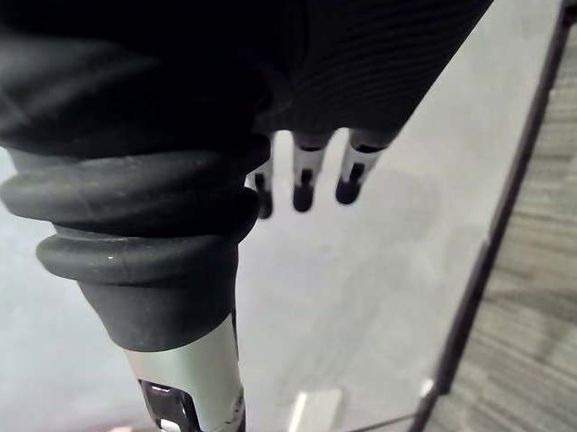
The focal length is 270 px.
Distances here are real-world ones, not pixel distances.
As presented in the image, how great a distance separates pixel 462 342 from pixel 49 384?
723 mm

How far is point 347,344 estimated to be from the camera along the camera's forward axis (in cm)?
44.1

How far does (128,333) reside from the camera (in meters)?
0.067

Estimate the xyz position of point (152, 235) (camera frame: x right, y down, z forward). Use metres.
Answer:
(-0.029, 0.004, 0.057)

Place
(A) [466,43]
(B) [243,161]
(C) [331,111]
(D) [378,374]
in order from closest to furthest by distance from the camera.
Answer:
(B) [243,161], (C) [331,111], (A) [466,43], (D) [378,374]

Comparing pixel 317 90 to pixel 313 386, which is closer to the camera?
pixel 317 90

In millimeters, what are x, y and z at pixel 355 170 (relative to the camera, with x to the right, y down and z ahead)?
(35, -24, 146)

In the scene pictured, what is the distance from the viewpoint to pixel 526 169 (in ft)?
1.875

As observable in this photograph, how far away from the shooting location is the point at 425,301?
522 millimetres

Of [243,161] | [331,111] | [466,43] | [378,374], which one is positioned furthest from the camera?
[378,374]

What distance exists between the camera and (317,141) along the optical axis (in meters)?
0.112

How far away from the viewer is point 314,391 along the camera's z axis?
43.1cm

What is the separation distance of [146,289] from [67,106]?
0.039 metres

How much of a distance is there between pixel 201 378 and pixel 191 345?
0.049 feet

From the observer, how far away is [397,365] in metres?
0.533

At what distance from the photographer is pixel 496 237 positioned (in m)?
0.583

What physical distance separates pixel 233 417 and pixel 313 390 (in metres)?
0.390

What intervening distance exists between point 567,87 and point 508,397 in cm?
60.8

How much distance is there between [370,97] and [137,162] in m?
0.064

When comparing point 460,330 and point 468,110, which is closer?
point 468,110

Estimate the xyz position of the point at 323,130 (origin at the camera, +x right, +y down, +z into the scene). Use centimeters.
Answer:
(1.2, -3.1, 10.0)

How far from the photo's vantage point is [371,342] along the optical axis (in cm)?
47.2
